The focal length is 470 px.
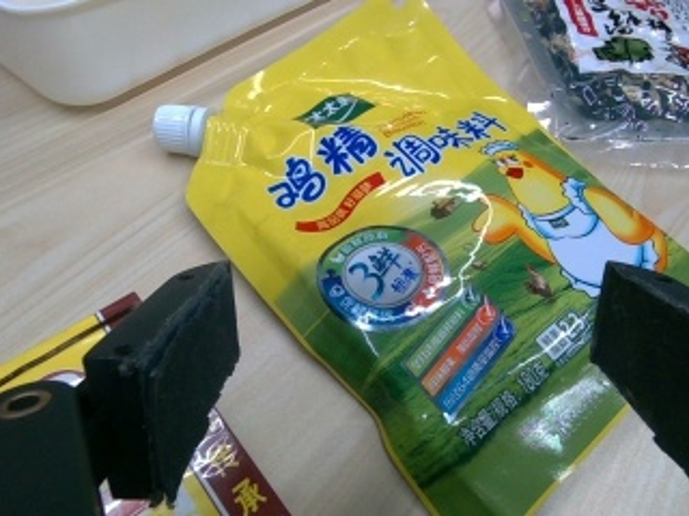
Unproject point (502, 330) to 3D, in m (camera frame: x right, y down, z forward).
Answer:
(0.048, 0.022, 0.138)

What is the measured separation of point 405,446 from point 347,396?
0.085 feet

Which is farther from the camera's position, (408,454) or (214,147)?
(214,147)

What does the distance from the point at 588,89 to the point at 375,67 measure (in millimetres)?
110

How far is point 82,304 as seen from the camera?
165 mm

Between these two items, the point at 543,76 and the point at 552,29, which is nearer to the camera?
the point at 543,76

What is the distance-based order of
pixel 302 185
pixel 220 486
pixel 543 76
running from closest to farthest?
pixel 220 486, pixel 302 185, pixel 543 76

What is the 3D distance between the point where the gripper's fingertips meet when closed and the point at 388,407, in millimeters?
42

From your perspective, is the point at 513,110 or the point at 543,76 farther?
the point at 543,76

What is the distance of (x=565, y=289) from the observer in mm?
146

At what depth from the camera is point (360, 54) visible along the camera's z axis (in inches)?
8.90

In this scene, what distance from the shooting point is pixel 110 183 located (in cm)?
19.8

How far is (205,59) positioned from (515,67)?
0.563 ft

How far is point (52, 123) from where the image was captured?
219 mm

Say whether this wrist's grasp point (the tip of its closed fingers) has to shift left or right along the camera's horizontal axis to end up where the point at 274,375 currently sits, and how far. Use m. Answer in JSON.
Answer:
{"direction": "left", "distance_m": 0.039}

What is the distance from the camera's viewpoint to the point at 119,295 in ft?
0.551

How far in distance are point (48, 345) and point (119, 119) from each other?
0.421ft

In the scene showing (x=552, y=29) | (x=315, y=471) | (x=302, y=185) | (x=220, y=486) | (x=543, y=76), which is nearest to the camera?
(x=220, y=486)

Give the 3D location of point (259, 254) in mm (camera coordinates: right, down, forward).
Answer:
(-29, -1, 167)

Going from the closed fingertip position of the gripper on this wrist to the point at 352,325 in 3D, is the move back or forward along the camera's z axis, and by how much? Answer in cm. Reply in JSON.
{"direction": "forward", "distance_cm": 3.1}

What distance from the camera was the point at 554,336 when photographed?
0.451ft

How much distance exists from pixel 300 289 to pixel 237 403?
0.132 feet

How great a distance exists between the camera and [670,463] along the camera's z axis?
136 mm

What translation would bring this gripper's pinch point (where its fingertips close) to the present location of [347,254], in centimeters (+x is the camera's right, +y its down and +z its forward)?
(-1.6, -0.9, 4.7)

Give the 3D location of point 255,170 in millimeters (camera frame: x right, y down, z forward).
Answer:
(-35, -35, 188)

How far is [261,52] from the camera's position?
0.259 meters

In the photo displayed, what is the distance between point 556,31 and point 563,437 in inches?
9.10
